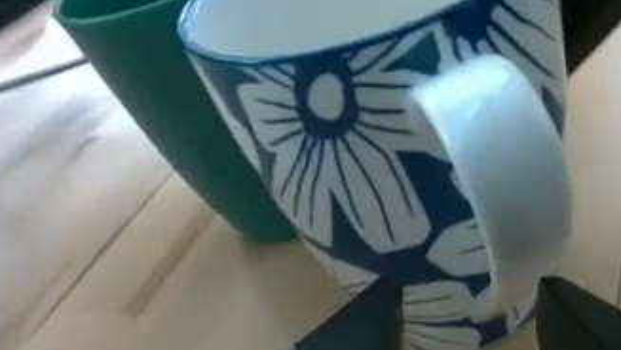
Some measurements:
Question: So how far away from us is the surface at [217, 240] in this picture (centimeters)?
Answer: That's 26 cm.

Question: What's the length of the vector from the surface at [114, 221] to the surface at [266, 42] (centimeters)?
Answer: Somewhere around 17 cm.

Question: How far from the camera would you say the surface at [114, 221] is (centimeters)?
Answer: Roughly 30 cm from the viewpoint.

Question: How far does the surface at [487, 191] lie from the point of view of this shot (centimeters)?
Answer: Depth: 10 cm.

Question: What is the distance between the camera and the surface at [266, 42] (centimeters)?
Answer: About 16 cm from the camera.

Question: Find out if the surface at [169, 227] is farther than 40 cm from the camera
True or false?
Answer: false

